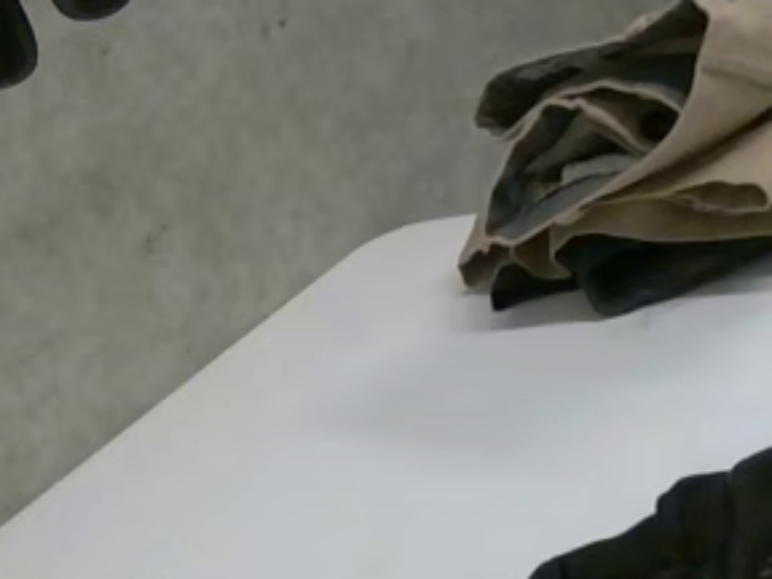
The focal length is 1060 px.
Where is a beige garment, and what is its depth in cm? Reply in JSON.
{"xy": [674, 132], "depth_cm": 54.3}
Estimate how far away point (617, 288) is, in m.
0.597
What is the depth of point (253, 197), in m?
0.890
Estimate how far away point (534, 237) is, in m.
0.608
